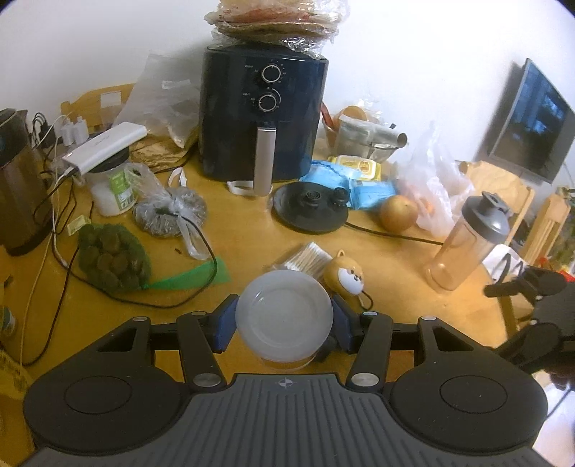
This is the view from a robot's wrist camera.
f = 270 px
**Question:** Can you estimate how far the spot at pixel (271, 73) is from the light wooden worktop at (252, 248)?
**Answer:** 30.0 cm.

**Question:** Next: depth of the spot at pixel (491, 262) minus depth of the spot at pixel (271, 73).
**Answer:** 22.5 cm.

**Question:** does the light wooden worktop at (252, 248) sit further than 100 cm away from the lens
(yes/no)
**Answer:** No.

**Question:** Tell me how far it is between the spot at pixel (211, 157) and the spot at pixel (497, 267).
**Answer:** 83.6 cm.

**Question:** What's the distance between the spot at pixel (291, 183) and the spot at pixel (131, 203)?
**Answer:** 33.2 cm.

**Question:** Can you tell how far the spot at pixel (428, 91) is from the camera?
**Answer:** 80.1 cm.

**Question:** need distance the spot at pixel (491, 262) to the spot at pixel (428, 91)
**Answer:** 66.6 cm.

